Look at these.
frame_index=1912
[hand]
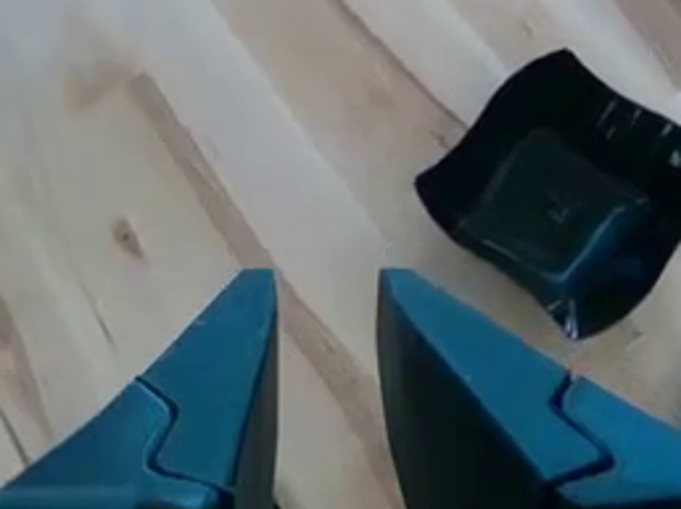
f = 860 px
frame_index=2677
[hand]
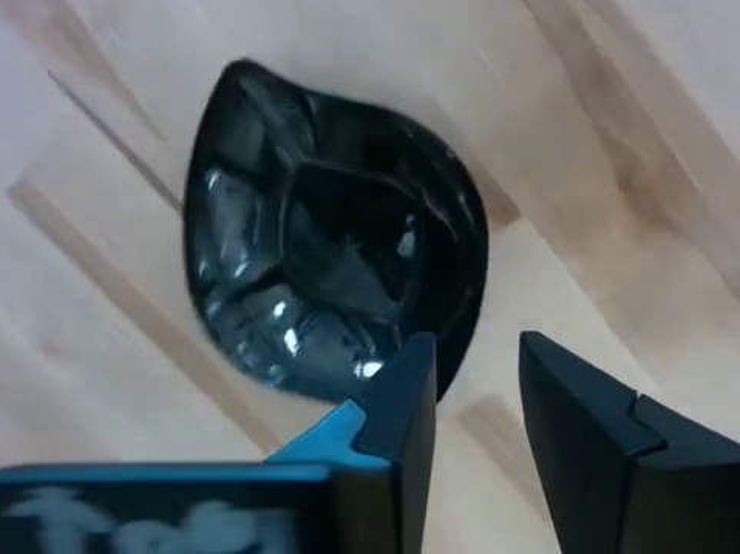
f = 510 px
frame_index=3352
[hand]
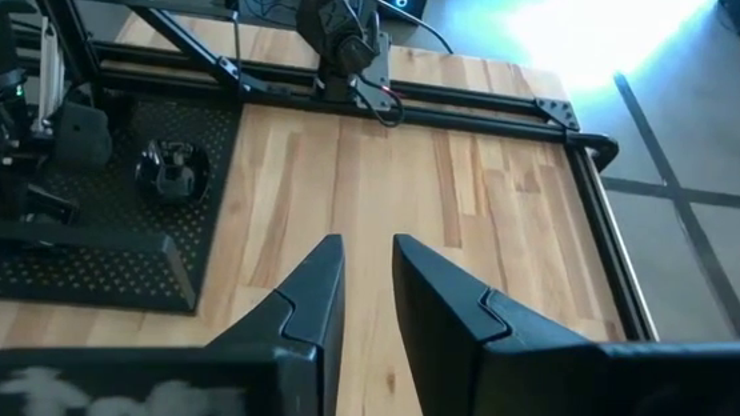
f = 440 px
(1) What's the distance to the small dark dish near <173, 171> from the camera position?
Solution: 52.0 centimeters
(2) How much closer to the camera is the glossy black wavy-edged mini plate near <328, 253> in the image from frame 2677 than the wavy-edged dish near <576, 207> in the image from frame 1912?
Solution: 18.9 centimeters
